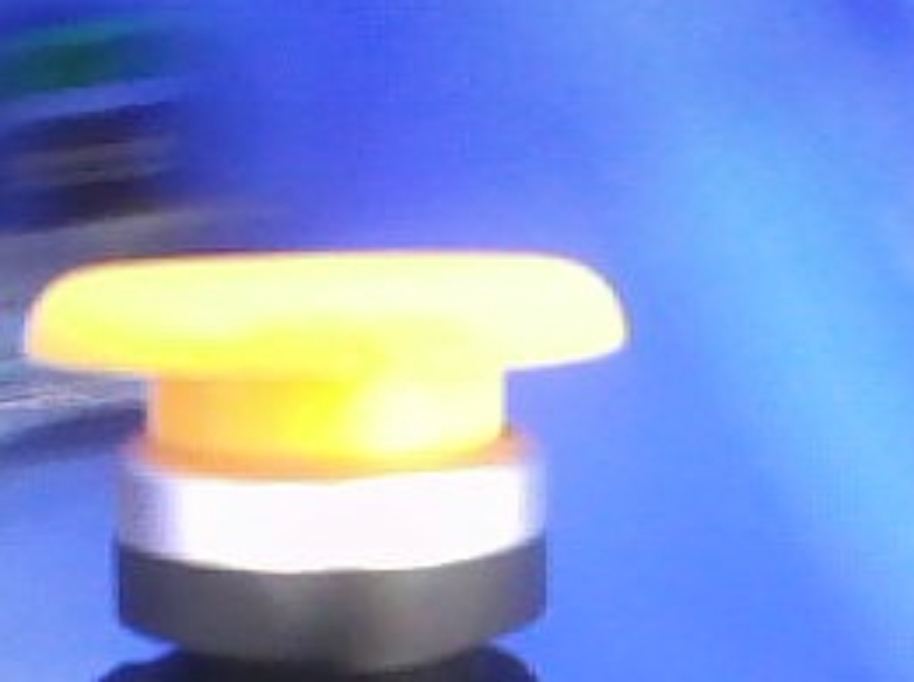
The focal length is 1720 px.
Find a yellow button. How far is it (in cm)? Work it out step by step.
Pixel: (295, 361)
Opposite edges: (327, 253), (327, 473)
Size in pixels = 473 − 253 = 220 px
Physical size ≈ 1.5 cm
Distance = focal length × physical size / size in pixels = 1720 × 1.5 / 220 = 11.7 cm
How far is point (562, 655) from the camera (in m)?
0.283
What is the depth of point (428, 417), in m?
0.119
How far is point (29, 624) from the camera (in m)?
0.311
